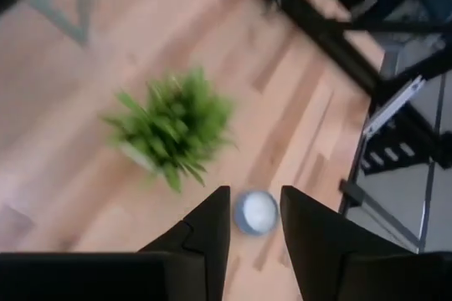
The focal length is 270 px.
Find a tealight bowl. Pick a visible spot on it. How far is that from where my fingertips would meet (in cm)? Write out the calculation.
Where the fingertips would meet: pixel (258, 200), depth ≈ 11.0 cm
Tealight bowl: pixel (255, 212), depth ≈ 37.2 cm
Forward = object depth − fingertip depth = 37.2 − 11.0 = 26.2 cm
Right of the fingertips ≈ 2.1 cm
Down from the fingertips ≈ 6.3 cm
Distance = √(forward² + right² + down²) = √(26.2² + 2.1² + 6.3²) = 27.0 cm
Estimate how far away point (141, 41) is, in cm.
40.2
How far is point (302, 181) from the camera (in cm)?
46.9
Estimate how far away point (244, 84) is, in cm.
47.2
